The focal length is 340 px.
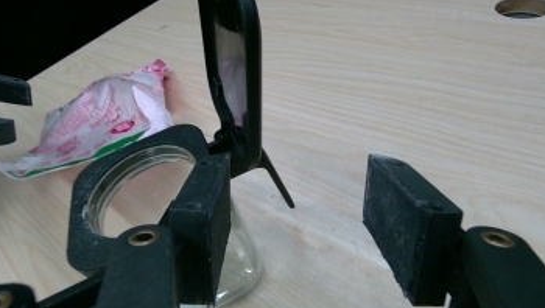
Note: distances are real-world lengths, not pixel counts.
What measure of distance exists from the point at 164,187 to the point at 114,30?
0.404 m

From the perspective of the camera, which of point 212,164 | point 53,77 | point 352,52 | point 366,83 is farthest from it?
point 53,77

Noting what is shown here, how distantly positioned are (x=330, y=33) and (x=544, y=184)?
0.860 feet

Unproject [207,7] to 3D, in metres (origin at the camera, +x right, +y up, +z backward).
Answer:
(-0.028, 0.065, -0.150)

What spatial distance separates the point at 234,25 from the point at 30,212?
0.935 ft

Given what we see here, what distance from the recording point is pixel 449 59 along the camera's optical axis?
311 mm

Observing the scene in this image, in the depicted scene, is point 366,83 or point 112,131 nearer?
point 112,131

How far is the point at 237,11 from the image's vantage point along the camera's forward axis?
0.334 ft

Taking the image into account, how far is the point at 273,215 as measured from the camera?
0.233 metres

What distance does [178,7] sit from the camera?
1.857 feet

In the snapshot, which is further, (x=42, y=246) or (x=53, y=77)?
(x=53, y=77)

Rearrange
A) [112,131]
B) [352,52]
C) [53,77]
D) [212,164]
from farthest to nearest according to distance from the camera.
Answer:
[53,77]
[352,52]
[112,131]
[212,164]

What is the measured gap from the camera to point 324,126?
28.5 cm

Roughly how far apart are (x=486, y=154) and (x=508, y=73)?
9.8cm

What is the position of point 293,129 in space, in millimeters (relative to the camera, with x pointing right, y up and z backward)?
(18, 20, -290)

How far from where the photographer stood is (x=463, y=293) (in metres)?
0.069

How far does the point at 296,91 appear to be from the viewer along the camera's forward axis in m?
0.328

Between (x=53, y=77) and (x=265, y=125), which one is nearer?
(x=265, y=125)

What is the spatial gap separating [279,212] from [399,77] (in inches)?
6.82

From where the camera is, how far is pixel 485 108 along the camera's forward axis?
261mm

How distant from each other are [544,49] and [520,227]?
0.193m

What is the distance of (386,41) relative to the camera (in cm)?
35.6

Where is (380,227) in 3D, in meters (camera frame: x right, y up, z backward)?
(0.030, -0.020, -0.093)
